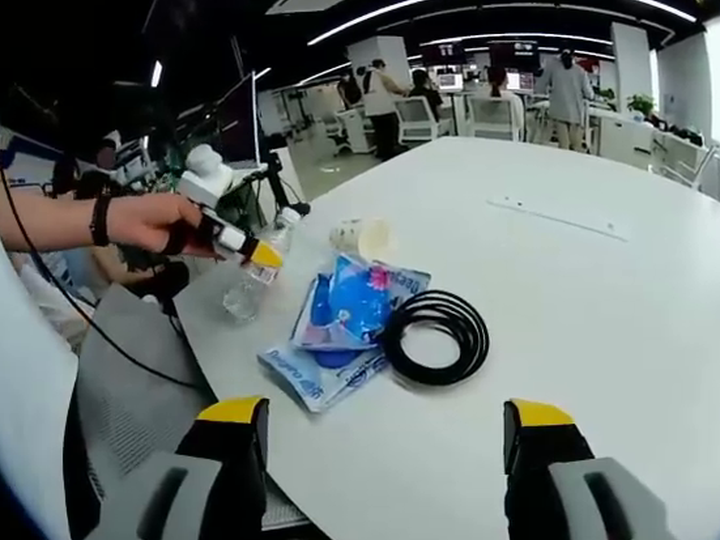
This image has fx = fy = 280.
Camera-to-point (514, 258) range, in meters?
0.363 meters
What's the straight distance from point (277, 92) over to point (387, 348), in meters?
5.725 meters
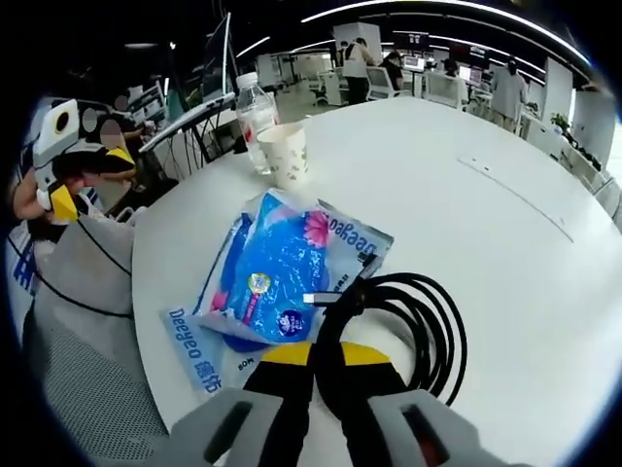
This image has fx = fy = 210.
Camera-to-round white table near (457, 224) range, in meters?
0.207 meters
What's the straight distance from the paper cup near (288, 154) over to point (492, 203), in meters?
0.301 meters
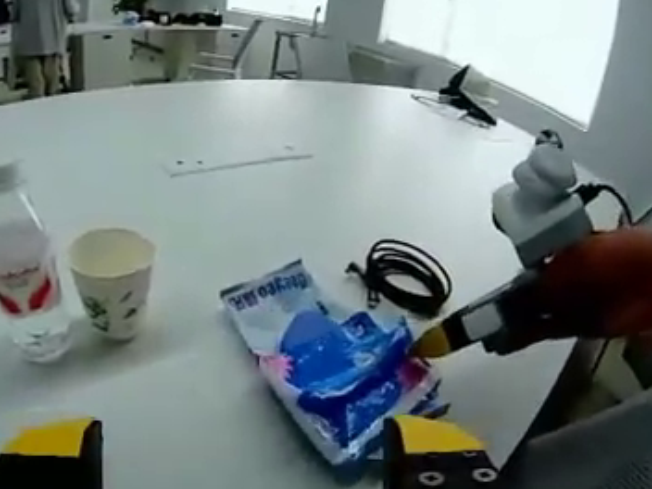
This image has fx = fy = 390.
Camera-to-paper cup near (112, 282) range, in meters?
0.252 meters
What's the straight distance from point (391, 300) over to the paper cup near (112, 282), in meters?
0.288 meters
